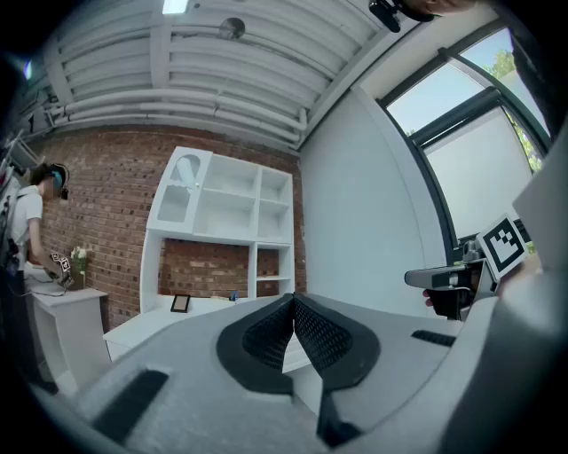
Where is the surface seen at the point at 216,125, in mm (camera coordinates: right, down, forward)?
(-769, -1119, 1167)

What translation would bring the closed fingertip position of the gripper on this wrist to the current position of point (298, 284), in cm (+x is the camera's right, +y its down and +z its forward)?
(10.4, 50.6, 114.4)

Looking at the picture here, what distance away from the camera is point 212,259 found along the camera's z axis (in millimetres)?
980

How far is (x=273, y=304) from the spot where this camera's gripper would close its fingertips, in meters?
0.028

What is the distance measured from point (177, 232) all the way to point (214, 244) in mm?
370

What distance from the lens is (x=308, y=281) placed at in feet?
4.171

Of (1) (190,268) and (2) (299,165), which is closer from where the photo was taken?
(1) (190,268)

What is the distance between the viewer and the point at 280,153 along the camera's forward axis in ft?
5.278

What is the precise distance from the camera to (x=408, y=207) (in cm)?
58.5

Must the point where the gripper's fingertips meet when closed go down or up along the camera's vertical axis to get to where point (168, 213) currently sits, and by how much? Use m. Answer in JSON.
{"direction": "up", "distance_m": 0.138}

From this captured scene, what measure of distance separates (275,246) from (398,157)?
1.054m

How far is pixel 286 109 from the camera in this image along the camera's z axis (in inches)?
52.64

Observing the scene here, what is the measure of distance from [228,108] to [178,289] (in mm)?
1736

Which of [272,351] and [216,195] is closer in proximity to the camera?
[272,351]

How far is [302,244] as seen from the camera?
1394mm

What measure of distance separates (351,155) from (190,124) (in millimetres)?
1730

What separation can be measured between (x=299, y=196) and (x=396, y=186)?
3.413 feet

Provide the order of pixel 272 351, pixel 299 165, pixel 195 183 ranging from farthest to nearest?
pixel 299 165 > pixel 195 183 > pixel 272 351

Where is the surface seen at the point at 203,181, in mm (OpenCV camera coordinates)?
(-567, -313, 802)

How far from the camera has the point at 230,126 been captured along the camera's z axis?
3.939 feet

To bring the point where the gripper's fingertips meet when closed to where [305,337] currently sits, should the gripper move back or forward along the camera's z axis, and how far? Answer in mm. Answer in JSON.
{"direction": "back", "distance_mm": 29}

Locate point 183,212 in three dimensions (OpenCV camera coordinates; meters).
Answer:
(-0.631, -0.091, 0.697)

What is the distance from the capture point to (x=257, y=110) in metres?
1.055

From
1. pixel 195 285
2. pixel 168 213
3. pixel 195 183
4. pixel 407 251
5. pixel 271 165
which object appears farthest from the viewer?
pixel 271 165

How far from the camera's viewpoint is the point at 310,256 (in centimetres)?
130.0

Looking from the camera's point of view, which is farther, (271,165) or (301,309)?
(271,165)

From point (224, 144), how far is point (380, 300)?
76.62 inches
